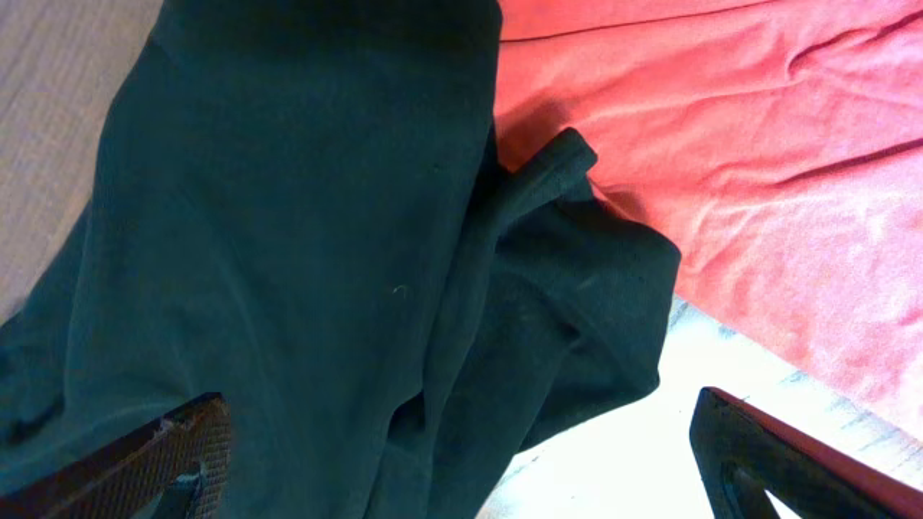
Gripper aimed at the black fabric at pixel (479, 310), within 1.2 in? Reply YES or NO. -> NO
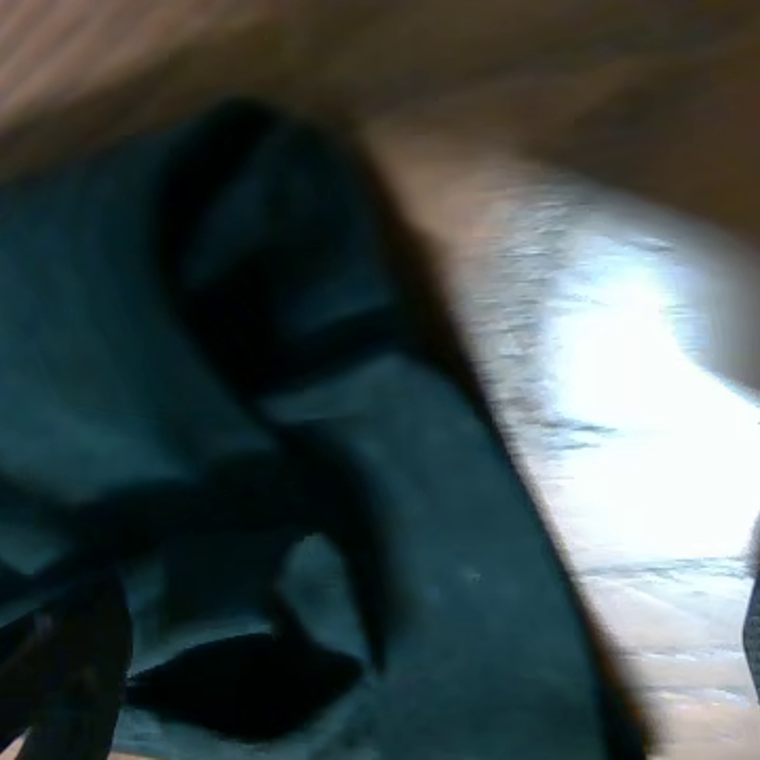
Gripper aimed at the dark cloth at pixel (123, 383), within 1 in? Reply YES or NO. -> NO
